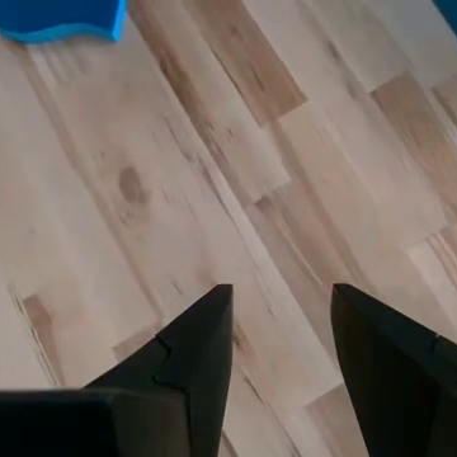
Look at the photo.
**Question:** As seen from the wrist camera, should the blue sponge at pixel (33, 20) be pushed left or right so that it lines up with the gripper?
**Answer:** Right

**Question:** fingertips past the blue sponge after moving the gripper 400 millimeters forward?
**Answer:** Yes

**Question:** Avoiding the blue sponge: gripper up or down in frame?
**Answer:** Down

